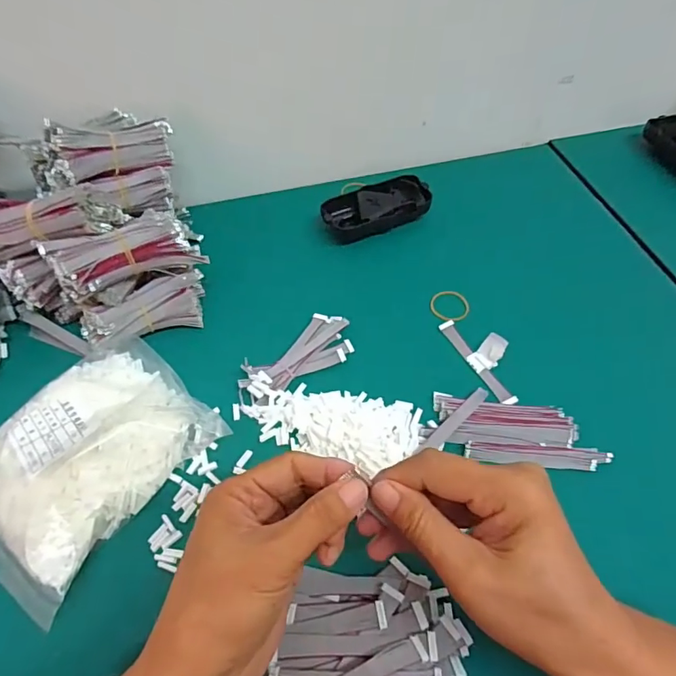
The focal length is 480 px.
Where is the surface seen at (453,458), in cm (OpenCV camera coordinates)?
(5.4, 5.7, 22.3)

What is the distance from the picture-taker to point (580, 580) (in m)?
0.201

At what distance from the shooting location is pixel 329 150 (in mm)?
518

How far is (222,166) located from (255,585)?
414 millimetres

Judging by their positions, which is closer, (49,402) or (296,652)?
(296,652)

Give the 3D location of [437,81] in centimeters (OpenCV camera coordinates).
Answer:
(10.6, -27.4, 50.9)

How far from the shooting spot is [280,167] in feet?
1.688

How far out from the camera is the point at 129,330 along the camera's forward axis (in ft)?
1.299

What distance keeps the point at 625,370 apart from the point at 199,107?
501mm

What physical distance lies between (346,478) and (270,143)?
39.0 cm

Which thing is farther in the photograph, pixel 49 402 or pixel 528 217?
pixel 528 217

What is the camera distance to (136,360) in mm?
384

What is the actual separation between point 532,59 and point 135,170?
438 millimetres

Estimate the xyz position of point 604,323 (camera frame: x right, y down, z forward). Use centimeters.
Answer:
(28.6, -1.5, 50.9)

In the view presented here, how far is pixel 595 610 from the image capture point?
198 millimetres

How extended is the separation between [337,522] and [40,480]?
0.189 m

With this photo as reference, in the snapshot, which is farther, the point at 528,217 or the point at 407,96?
the point at 528,217

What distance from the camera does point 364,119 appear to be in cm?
51.1

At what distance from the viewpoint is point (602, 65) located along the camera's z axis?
53.1 cm

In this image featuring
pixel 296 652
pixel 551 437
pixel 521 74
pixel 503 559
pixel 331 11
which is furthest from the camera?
pixel 521 74

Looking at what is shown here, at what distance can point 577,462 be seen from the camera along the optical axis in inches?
12.81

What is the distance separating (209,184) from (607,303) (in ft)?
1.438

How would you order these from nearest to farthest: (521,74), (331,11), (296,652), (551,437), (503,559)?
1. (503,559)
2. (296,652)
3. (551,437)
4. (331,11)
5. (521,74)
